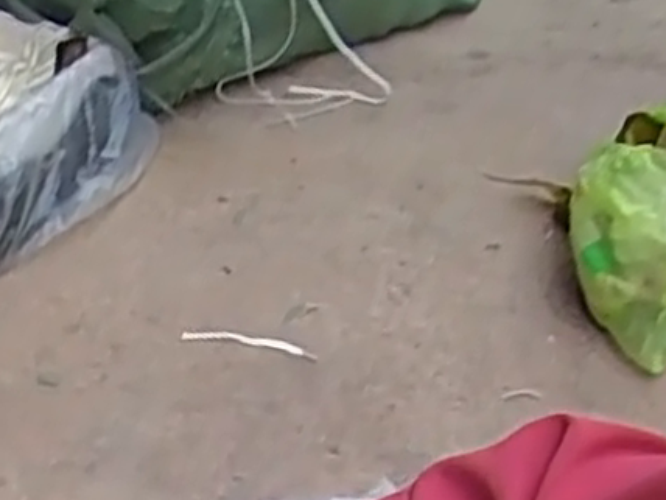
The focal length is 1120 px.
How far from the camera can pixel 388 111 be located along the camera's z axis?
165.1cm

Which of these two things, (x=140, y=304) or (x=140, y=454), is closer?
(x=140, y=454)

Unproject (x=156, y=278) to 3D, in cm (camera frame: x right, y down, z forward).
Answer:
(-21.8, 3.5, 139.1)

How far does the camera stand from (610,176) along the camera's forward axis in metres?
1.193

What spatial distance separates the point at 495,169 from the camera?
149.8 cm

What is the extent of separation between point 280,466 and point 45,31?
2.444 feet

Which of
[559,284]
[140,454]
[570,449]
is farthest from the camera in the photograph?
[559,284]

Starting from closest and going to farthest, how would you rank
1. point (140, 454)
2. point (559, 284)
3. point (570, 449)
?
1. point (570, 449)
2. point (140, 454)
3. point (559, 284)

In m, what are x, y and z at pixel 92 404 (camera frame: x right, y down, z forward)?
(-0.260, 0.167, 1.218)

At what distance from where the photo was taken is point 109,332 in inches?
51.73

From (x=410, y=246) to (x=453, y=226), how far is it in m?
0.071

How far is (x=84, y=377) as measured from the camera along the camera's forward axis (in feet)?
4.147

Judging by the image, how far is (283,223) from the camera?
4.787 feet

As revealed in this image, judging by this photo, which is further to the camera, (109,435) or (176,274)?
(176,274)

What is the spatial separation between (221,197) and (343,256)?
0.671 ft

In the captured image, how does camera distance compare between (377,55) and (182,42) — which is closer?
(182,42)

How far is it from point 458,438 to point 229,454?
9.34 inches

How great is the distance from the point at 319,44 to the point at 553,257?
587 mm

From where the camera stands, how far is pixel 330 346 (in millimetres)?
1259

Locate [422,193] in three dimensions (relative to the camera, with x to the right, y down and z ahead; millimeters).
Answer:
(118, -74, 1471)

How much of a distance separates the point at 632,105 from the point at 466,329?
0.591 metres

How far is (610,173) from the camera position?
119.2cm

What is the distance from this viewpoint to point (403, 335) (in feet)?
4.152
